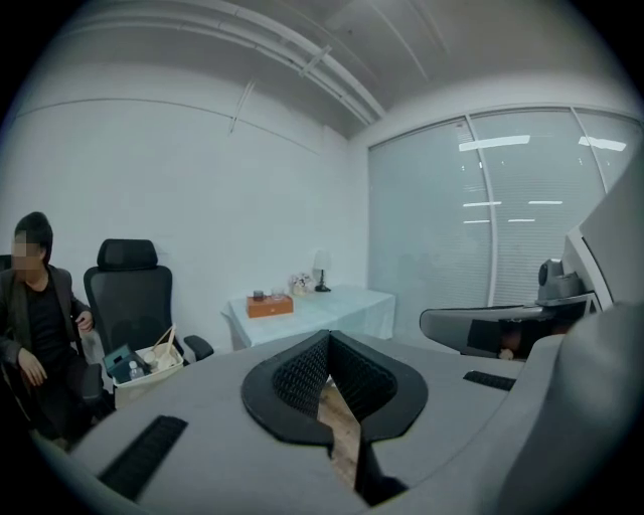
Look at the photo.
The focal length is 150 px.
(1) Locate a small orange box and estimate the distance from the camera (cm).
Solution: [270, 306], 75.7 cm
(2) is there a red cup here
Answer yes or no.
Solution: No.
(3) Identify whichever of the spot at pixel [217, 197] and the spot at pixel [338, 151] lies farther from the camera.
Solution: The spot at pixel [338, 151].
(4) The pale green cloth is how far from the camera?
Solution: 95.8 cm.
(5) how much behind the spot at pixel [293, 376] is the little table lamp at [322, 269]
Solution: 127.8 cm.
(6) Tell me how far into the scene the plain white wall at [201, 182] sits, measured from the camera.
Solution: 77.0 cm.
